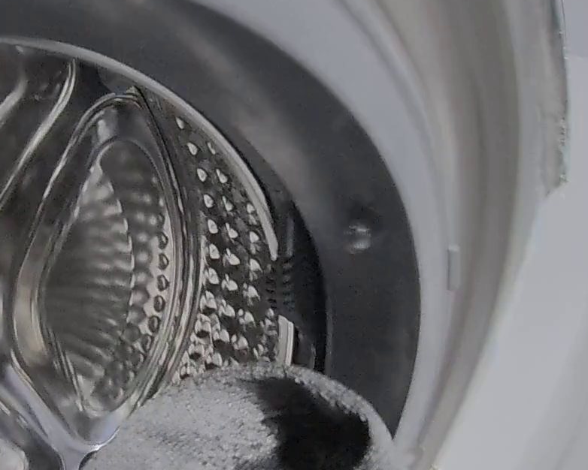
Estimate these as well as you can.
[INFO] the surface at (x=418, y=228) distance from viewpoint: 11.8 cm.
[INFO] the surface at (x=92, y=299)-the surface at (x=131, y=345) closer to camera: The surface at (x=92, y=299).
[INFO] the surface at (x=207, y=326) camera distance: 39.1 cm.
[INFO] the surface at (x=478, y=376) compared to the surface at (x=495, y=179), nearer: The surface at (x=495, y=179).
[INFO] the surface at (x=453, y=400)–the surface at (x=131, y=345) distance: 32.6 cm.
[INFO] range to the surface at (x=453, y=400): 23.0 cm.
